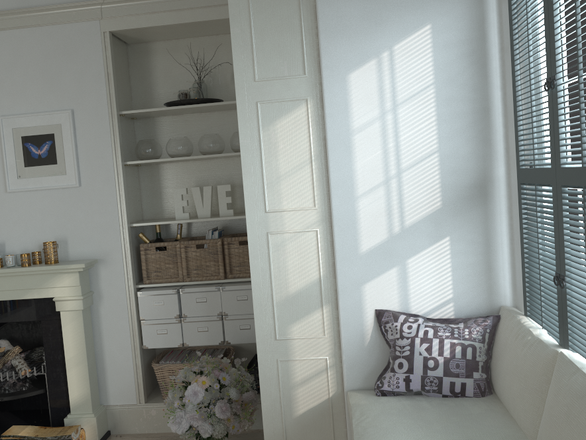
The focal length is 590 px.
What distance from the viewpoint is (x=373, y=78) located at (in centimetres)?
263

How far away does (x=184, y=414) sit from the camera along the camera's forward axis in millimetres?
3243

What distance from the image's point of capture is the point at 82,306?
368 cm

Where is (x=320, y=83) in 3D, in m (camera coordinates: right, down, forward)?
(0.13, -0.62, 2.69)

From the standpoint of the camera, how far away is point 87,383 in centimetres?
374

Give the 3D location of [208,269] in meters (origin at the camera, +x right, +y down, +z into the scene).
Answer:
(-0.55, 0.32, 3.84)

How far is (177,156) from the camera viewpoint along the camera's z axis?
386cm

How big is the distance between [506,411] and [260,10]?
200cm

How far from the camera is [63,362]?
12.4ft

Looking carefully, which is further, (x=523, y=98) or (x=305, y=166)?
(x=305, y=166)

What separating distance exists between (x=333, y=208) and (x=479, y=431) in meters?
1.10

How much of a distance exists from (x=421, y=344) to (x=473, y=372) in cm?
24

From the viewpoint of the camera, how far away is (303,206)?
2.74 metres

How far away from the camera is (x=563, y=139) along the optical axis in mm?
1933

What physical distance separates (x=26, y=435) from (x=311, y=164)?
2458mm

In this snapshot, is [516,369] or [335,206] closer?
[516,369]

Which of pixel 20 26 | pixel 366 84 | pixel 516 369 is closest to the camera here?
pixel 516 369

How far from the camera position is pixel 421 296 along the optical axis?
269 cm

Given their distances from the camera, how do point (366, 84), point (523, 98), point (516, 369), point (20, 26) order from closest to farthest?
point (516, 369), point (523, 98), point (366, 84), point (20, 26)

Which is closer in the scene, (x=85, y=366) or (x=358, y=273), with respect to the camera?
(x=358, y=273)

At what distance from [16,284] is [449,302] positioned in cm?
267

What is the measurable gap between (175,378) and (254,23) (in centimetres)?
194

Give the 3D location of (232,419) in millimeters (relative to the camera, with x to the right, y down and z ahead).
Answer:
(-341, 1116, 3294)
